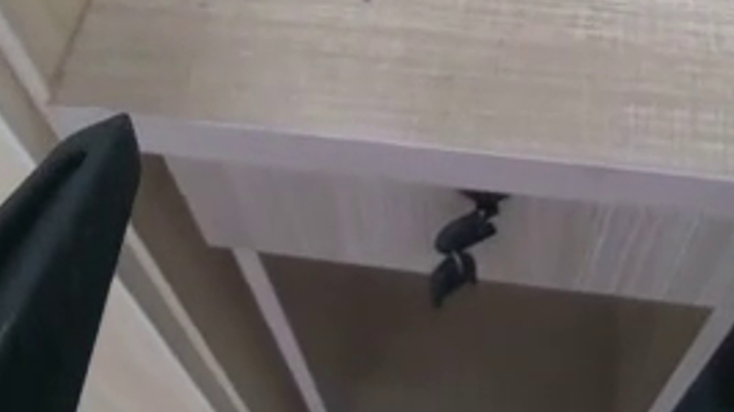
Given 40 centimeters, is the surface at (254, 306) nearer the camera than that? Nope
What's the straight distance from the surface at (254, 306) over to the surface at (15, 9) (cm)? 33.3 centimeters or so.
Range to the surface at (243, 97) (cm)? 32.3 centimeters.
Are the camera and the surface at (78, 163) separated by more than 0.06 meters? Yep
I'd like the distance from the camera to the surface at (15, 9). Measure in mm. It's 298 millimeters away.
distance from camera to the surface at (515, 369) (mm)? It's roughly 822 millimeters from the lens.
